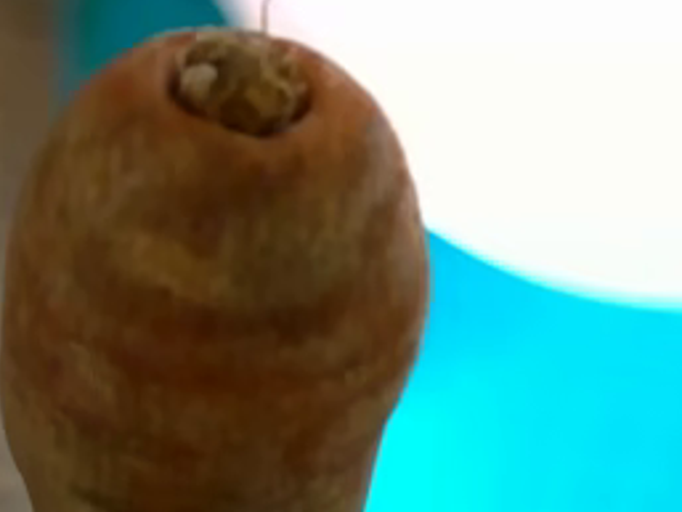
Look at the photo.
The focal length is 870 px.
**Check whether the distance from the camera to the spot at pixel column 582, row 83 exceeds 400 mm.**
No

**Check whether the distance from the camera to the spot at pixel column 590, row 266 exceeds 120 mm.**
Yes

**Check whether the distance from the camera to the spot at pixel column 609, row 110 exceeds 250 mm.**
No

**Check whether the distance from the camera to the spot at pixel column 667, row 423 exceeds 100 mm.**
Yes

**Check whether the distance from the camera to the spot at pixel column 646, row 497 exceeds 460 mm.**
No

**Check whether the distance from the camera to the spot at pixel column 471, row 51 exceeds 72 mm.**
Yes

